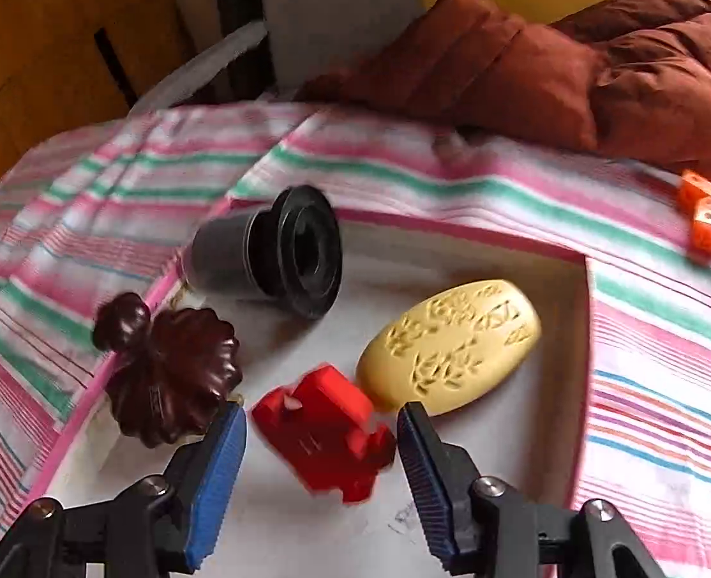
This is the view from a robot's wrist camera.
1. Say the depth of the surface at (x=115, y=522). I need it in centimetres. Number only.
5.7
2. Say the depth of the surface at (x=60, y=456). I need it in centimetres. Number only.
12.5
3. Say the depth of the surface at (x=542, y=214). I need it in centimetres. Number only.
20.7
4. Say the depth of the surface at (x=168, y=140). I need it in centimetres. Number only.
35.9
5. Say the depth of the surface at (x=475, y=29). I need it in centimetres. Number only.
20.8
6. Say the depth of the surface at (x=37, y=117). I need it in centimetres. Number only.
67.5
